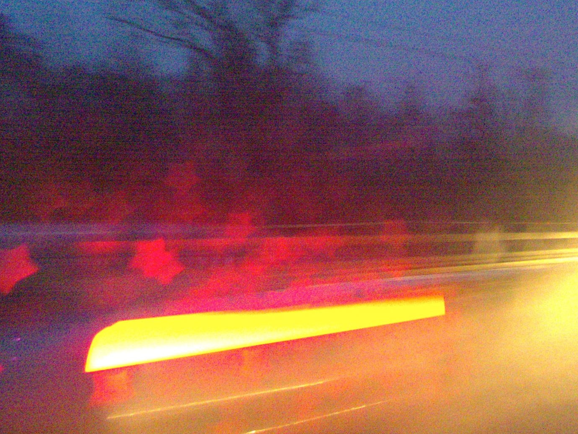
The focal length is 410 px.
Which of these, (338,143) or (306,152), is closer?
(306,152)

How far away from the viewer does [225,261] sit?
210cm

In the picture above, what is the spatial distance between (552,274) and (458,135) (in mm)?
49522

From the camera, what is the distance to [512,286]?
25.5 ft

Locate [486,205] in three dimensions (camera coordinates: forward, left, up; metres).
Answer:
(30.74, -15.19, 0.83)

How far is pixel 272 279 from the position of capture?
227cm

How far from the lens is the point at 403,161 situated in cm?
4588

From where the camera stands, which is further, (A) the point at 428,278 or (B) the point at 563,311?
(B) the point at 563,311

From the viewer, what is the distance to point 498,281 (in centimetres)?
800

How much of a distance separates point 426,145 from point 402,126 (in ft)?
13.1

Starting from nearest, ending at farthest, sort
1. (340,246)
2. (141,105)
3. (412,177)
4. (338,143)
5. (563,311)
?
(340,246) < (563,311) < (141,105) < (338,143) < (412,177)

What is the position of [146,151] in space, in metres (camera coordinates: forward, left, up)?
(23.60, 7.91, 3.48)

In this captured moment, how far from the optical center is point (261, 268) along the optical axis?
2291mm

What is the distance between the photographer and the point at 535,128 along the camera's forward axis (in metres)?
12.1

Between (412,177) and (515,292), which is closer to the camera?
(515,292)

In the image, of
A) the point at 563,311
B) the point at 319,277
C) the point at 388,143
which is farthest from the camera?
the point at 388,143

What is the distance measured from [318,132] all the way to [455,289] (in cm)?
2083

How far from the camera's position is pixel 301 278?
8.11 feet

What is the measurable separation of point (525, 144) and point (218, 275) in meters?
13.1

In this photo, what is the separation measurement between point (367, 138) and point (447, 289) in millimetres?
24084

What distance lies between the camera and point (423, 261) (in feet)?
8.99

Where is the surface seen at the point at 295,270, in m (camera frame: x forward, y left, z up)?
(2.35, -0.04, -0.29)

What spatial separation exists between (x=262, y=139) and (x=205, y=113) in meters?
4.16
